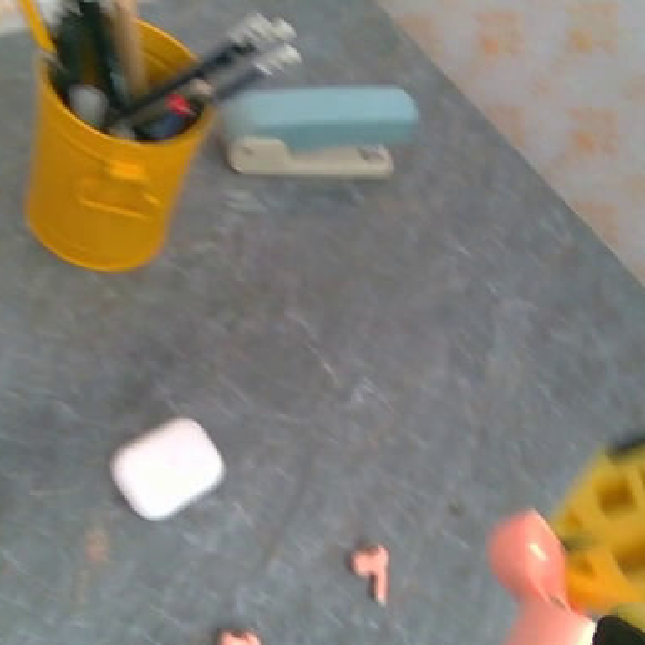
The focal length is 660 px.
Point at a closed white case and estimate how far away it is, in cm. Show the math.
Position in the image: (167, 468)
Opposite edges: (123, 497), (209, 440)
Size in pixels = sqrt((209 - 123)^2 + (497 - 440)^2) = 103 px
Physical size ≈ 5.8 cm
Distance = focal length * physical size / size in pixels = 660 * 5.8 / 103 = 37.2 cm
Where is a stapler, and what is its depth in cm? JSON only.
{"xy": [321, 129], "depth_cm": 48.7}
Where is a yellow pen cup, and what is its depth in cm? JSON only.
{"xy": [104, 171], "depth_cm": 34.2}
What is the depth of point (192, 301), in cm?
44.0
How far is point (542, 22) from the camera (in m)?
0.637
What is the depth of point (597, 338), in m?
0.576
